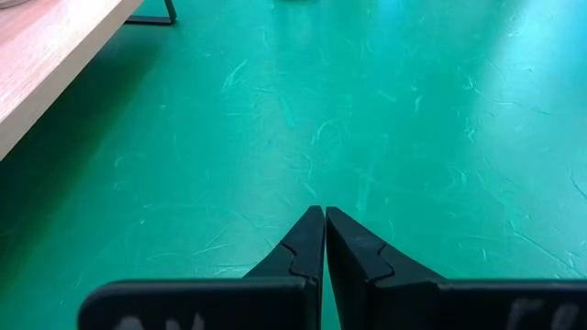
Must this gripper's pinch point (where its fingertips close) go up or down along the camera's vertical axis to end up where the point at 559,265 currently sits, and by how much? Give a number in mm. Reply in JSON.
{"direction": "down", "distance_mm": 29}

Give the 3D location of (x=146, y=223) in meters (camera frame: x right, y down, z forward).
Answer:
(-0.079, 0.029, 0.157)

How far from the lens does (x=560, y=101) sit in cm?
21.9

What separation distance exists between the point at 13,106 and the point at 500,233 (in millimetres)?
252

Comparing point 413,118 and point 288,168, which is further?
point 413,118

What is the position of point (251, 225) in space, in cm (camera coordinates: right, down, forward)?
(-2.3, 3.0, 15.6)

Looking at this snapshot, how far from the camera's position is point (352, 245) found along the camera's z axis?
0.074 m

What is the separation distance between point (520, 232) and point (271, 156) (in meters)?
0.144

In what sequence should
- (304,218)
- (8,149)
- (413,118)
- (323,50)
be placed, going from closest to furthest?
1. (304,218)
2. (8,149)
3. (413,118)
4. (323,50)

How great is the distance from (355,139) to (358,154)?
0.039 feet

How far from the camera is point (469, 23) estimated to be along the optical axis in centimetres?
28.5

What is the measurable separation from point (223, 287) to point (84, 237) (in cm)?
15.5

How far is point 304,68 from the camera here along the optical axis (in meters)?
0.238

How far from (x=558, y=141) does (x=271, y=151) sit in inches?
7.50

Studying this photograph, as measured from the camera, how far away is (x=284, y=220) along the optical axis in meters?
0.159

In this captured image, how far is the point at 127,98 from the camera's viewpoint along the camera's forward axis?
0.712 feet

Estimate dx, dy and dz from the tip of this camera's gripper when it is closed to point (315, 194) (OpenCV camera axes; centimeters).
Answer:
(0.1, -0.4, 5.9)

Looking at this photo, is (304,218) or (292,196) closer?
(304,218)

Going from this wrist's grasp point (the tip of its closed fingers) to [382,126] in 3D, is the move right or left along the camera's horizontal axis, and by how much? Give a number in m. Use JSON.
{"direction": "right", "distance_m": 0.048}

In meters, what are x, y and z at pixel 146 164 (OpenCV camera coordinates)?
(-0.091, -0.002, 0.180)

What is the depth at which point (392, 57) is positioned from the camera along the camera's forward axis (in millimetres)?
249

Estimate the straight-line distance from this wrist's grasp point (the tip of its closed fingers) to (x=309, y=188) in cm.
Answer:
6.2

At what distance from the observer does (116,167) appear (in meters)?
0.179

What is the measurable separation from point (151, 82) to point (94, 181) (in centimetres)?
9.3

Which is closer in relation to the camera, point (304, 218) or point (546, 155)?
point (304, 218)

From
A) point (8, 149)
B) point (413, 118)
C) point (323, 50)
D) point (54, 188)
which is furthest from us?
point (323, 50)

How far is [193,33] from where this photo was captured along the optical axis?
269 mm
